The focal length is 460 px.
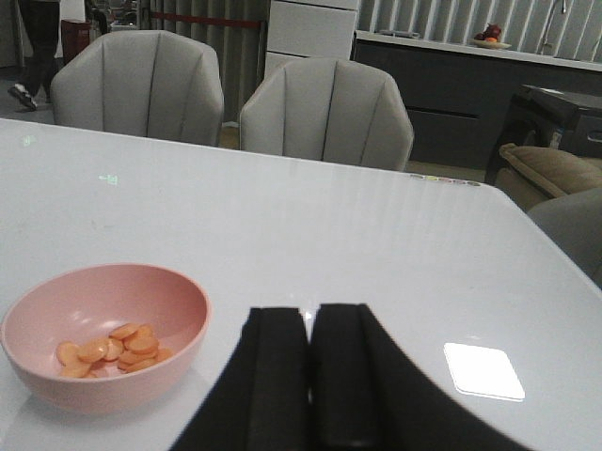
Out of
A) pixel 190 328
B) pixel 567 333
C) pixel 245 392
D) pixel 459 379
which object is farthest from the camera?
pixel 567 333

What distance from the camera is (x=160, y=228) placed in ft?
1.91

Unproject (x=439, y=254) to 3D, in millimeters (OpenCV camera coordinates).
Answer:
(187, 52, 614)

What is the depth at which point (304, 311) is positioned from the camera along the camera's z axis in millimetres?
458

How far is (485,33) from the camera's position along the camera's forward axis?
3084 millimetres

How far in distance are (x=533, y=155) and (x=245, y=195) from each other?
1167 millimetres

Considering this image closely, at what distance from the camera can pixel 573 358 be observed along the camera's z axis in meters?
0.45

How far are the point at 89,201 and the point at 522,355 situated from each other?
21.67 inches

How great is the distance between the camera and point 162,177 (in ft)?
2.46

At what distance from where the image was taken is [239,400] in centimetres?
7.8

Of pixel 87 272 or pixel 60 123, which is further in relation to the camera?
pixel 60 123

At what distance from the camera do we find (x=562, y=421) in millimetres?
369

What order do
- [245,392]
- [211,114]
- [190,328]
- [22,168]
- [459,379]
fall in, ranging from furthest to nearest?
[211,114], [22,168], [459,379], [190,328], [245,392]

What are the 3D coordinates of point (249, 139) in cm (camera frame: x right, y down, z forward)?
(-13.1, -20.3, 124.8)

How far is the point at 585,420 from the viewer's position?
0.37 m

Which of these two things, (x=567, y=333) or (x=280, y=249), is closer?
(x=567, y=333)

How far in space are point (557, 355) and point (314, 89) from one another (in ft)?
3.34

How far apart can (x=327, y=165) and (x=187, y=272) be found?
47.5 cm

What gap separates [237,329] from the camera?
421 mm

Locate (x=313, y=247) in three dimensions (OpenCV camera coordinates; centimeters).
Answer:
(2.0, 4.2, 58.7)

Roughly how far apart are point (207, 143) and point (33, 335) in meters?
1.00

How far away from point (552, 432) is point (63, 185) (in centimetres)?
64.9

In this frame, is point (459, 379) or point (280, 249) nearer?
point (459, 379)
